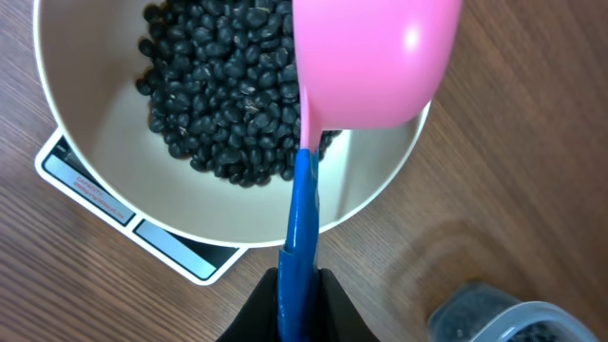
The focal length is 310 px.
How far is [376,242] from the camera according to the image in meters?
0.28

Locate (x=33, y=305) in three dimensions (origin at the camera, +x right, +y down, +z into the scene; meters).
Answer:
(-0.213, 0.108, 0.244)

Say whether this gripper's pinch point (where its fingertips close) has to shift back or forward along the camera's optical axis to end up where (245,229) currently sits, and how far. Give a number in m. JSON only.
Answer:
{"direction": "forward", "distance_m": 0.063}

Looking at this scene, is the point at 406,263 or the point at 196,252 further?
the point at 406,263

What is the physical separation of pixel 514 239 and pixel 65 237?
1.303 ft

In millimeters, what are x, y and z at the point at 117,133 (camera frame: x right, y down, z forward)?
(-92, -18, 153)

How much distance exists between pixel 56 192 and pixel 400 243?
283 millimetres

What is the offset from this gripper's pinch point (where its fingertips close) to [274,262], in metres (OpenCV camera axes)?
(-0.023, 0.045, 0.171)

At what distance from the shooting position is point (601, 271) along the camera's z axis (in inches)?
12.80

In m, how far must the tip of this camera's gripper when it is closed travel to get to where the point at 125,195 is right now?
0.09

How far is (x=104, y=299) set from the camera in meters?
0.25

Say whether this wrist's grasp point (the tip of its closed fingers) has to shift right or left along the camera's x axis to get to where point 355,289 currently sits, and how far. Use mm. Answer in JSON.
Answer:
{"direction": "right", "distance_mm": 51}

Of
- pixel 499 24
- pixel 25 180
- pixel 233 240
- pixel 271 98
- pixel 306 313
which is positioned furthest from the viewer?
pixel 499 24

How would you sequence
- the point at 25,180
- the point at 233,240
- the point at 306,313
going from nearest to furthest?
the point at 306,313, the point at 233,240, the point at 25,180

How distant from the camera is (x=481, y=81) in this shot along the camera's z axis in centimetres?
25.8

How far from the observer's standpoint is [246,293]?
26.9cm

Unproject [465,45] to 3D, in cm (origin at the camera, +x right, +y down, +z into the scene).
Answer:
(13.4, -10.2, 24.9)

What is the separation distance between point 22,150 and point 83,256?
0.292ft

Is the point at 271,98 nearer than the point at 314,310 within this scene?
No

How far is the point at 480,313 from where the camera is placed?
0.26m

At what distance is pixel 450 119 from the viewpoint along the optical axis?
26.2 cm

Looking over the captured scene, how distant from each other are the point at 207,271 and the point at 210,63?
0.511ft

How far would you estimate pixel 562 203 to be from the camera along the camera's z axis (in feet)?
0.98

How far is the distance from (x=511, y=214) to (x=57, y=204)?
39.0cm

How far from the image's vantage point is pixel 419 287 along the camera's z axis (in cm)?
29.5

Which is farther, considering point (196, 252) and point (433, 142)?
point (433, 142)

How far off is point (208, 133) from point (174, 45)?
2.02 inches
